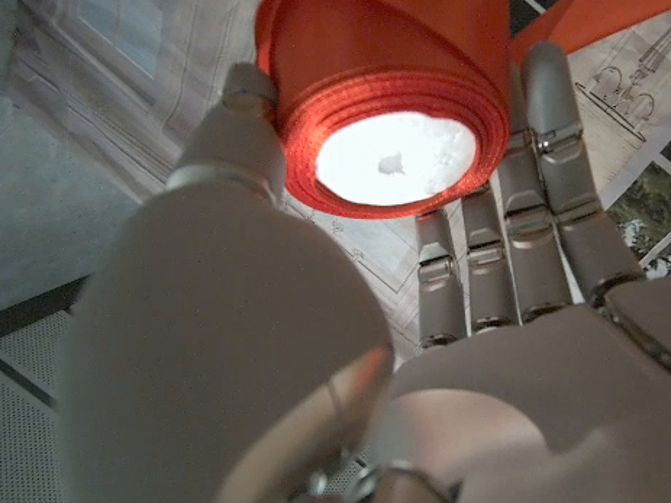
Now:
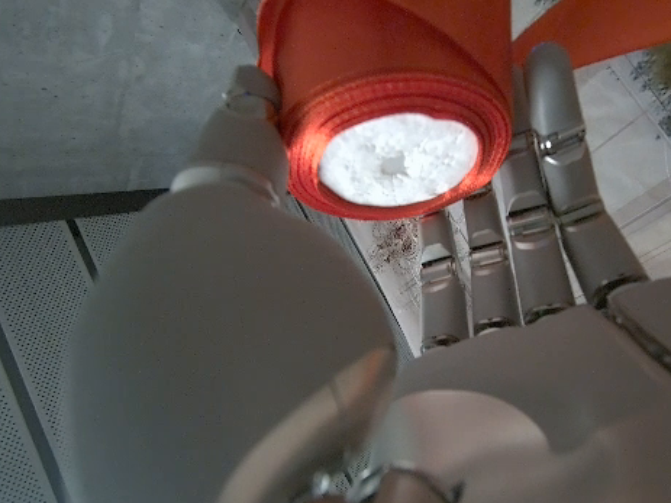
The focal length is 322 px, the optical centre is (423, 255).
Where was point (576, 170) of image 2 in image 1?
moved
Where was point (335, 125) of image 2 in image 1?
moved
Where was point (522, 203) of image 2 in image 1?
moved
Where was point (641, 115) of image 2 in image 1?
hidden
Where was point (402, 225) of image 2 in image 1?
hidden
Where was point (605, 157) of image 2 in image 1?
hidden
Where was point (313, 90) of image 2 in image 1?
moved
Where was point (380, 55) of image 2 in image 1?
moved
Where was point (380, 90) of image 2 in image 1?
moved
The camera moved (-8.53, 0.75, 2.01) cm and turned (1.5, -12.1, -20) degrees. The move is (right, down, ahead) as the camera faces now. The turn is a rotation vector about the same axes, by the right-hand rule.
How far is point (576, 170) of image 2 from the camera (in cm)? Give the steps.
Match in image 1: it moved, so can't triangulate
Depth by eye ≈ 10.1 cm
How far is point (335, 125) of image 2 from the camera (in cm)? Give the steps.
Match in image 1: it moved, so can't triangulate
Depth by eye ≈ 8.5 cm
